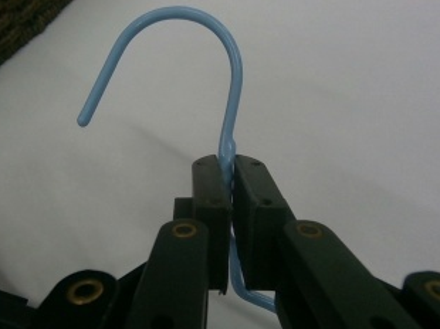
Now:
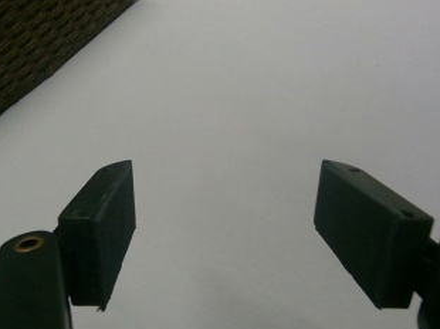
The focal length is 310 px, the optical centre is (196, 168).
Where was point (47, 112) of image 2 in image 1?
[42, 102]
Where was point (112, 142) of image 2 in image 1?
[151, 181]
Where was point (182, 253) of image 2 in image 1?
out of view
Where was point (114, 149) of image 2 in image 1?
[154, 195]
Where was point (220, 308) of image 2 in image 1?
out of view
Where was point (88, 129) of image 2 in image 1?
[110, 148]
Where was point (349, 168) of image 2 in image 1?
on the gripper
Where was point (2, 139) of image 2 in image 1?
out of view
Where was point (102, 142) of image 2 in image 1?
[135, 177]
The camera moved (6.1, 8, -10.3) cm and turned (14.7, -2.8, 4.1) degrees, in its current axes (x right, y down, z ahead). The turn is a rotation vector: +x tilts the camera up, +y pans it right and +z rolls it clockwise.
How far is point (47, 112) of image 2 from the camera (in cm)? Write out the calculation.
Same point in image 1: (42, 102)
Lens distortion: small
With the camera's turn undone = (42, 102) rotated by (-14.7, 2.8, -4.1) degrees = (61, 193)
Disparity in y = 193 - 112 = 81 px
Pixels from centre = 193 - 168 = 25 px
Depth = (focal length * move down - pixels from centre * move ahead) / disparity = (310 * 8 - 25 * (-10.3)) / 81 = (2480 - (-257.5)) / 81 = 2737.5 / 81 = 33.8 cm
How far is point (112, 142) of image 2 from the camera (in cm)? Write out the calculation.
Same point in image 1: (151, 181)
Lens distortion: small
With the camera's turn undone = (151, 181) rotated by (-14.7, 2.8, -4.1) degrees = (169, 266)
Disparity in y = 266 - 142 = 124 px
Pixels from centre = 266 - 168 = 98 px
Depth = (focal length * move down - pixels from centre * move ahead) / disparity = (310 * 8 - 98 * (-10.3)) / 124 = (2480 - (-1009.4)) / 124 = 3489.4 / 124 = 28.1 cm
